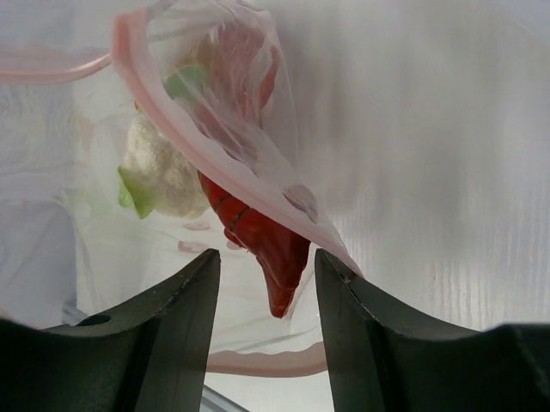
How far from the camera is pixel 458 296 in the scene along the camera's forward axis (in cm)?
22.9

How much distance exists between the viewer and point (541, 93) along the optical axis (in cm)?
19.8

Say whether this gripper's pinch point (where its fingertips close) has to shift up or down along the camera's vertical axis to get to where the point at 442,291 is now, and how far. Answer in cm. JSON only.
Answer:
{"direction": "down", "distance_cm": 3.8}

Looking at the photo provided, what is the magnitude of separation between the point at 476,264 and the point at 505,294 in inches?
0.94

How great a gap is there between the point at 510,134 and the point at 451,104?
4.2 centimetres

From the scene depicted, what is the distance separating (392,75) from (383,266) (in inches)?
5.83

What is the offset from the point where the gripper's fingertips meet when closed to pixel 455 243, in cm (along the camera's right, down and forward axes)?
(12.8, 0.4, 8.1)

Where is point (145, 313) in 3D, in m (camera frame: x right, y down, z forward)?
(-0.030, 0.025, 0.079)

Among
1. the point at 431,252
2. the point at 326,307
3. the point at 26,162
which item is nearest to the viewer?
the point at 326,307

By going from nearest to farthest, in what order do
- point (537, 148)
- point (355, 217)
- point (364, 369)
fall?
1. point (364, 369)
2. point (537, 148)
3. point (355, 217)

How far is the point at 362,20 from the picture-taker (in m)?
0.27

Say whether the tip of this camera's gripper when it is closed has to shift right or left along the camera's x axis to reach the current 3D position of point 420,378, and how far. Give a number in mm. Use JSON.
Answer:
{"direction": "right", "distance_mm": 26}

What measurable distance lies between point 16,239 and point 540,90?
2.737ft

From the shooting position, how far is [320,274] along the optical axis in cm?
13.8

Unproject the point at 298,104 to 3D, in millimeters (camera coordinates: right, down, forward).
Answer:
(22, -99, 317)

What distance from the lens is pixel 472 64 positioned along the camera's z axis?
0.22 meters

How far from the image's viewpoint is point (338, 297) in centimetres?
10.2

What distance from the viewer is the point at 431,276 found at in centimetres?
24.0

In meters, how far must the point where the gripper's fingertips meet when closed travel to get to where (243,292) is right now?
0.23

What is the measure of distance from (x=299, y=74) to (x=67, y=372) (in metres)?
0.31

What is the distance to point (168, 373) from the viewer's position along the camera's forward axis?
0.261ft

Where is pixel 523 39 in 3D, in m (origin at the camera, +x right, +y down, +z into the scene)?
(0.152, -0.103, 0.204)

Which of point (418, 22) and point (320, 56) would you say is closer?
point (418, 22)

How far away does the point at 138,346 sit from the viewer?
6.3 cm

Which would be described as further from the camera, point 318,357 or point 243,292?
point 243,292

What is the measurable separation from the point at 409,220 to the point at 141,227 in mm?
395

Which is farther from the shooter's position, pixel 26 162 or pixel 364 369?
pixel 26 162
